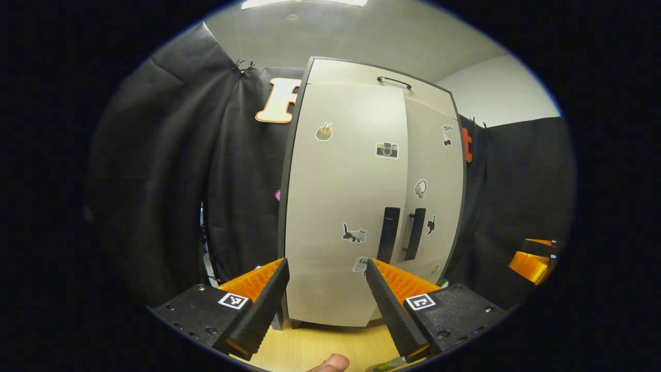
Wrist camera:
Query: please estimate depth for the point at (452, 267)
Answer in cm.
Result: The depth is 80.6 centimetres.
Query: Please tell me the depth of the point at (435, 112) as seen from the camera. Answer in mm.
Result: 379 millimetres from the camera.
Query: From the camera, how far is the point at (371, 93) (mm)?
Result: 350 millimetres.
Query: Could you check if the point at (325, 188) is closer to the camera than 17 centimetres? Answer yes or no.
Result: no
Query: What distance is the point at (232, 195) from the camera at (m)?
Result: 0.684 metres.
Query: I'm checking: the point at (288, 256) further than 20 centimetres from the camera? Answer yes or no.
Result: yes
